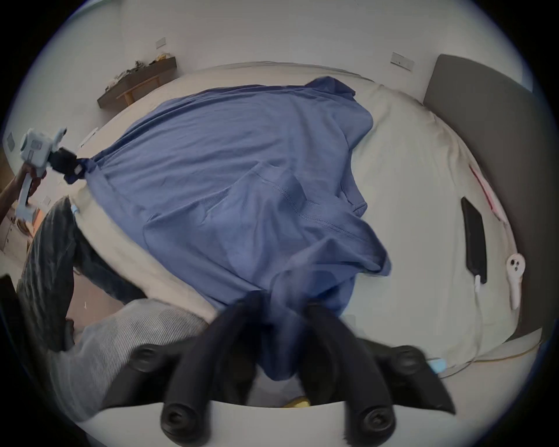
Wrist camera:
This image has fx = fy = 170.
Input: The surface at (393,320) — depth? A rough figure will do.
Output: 112 mm.
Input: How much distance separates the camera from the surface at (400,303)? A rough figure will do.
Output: 119 mm.
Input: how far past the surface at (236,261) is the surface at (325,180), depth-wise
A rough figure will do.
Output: 54 mm.
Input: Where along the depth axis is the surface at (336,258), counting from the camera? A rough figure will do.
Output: 128 mm.
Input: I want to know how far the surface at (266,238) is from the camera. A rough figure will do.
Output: 131 mm.
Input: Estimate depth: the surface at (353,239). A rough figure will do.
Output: 141 mm.
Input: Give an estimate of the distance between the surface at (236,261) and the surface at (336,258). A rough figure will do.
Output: 79 mm.
